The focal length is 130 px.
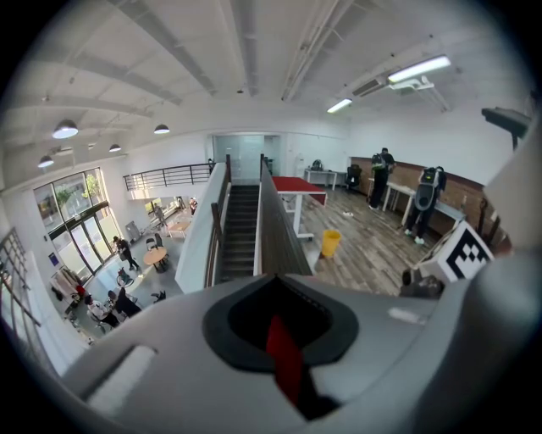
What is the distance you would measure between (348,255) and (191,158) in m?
5.23

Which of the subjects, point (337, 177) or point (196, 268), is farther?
point (337, 177)

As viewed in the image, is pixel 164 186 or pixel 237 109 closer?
pixel 237 109

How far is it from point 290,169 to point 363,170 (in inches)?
102.24

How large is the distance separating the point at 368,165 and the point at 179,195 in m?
6.81

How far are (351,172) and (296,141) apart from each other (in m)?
2.19

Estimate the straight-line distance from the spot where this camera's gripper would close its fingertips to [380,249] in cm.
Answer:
191.6

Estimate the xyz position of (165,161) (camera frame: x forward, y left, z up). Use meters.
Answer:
(3.819, 4.027, 1.983)

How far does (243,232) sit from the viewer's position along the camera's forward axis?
353.9 cm

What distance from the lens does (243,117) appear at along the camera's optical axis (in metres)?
3.73

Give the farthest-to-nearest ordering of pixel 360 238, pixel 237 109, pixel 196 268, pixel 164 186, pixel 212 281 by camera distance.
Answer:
pixel 164 186 > pixel 237 109 > pixel 212 281 > pixel 196 268 > pixel 360 238

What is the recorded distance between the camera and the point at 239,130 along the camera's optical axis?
152.86 inches

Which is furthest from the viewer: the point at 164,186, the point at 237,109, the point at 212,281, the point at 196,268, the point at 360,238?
the point at 164,186

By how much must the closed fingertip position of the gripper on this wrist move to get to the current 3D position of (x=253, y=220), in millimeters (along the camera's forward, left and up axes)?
(3634, 541, -161)

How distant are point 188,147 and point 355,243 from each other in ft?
17.93

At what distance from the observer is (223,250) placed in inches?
124.57

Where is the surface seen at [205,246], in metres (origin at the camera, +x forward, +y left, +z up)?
(2.482, 1.404, -0.694)

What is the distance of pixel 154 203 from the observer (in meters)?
5.93

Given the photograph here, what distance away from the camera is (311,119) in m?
3.92

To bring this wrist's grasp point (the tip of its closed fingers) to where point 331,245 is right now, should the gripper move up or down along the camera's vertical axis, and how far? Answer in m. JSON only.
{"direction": "down", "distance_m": 0.283}

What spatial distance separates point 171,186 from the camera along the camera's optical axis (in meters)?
4.13

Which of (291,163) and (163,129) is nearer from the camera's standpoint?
(163,129)

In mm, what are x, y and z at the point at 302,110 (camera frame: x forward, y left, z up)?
(3775, -1117, 3700)

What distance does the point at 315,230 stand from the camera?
1839 mm

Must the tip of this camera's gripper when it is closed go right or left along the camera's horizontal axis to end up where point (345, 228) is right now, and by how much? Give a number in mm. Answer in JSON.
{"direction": "right", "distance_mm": 1171}

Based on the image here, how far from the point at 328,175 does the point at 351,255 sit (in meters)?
4.02

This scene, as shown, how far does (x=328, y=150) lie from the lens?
435.4cm
